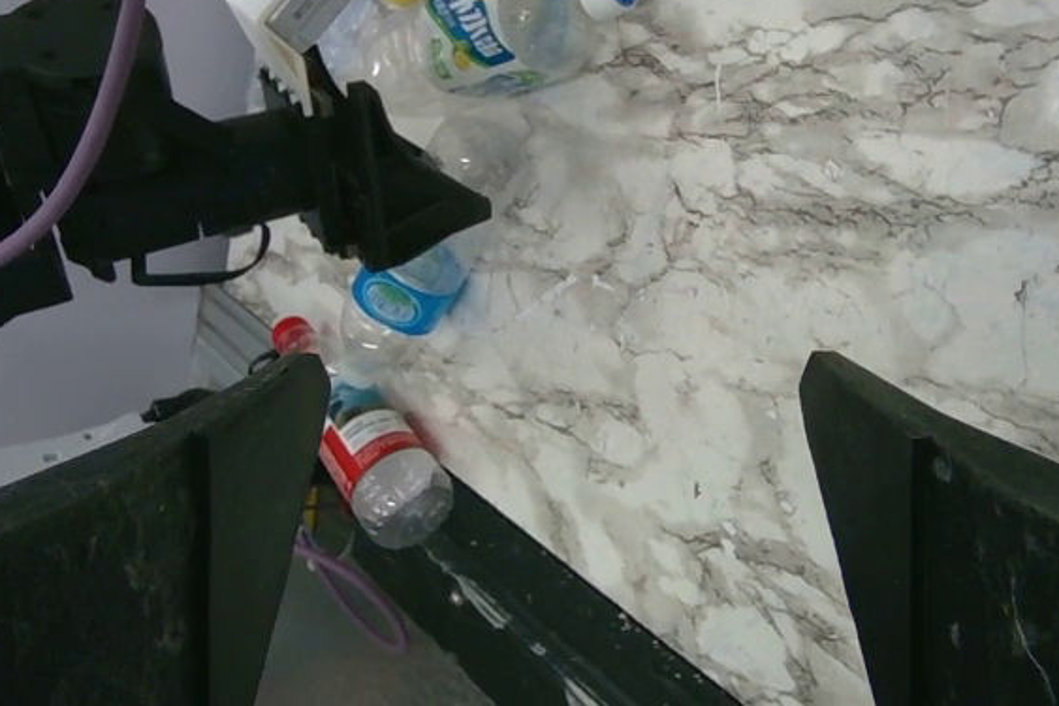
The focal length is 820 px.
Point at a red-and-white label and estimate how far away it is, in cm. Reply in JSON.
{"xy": [377, 435], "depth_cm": 55.5}
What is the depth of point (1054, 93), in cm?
31.9
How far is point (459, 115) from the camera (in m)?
0.569
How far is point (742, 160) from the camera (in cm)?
41.6
